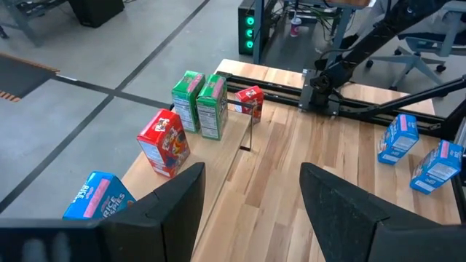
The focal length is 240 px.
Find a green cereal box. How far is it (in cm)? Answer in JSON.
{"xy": [212, 110], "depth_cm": 45.3}
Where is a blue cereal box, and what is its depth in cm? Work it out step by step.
Location: (400, 137)
Opposite edges: (380, 162), (415, 117)
Span in the image = sqrt((415 - 380)^2 + (162 - 117)^2) = 57 px
Real span ≈ 14.3 cm
Distance = focal length * real span / span in the image = 240 * 14.3 / 57 = 60.2 cm
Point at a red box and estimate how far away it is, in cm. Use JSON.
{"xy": [162, 141], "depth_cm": 39.4}
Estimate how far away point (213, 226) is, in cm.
55.3
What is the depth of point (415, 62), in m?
2.076
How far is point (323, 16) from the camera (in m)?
2.540
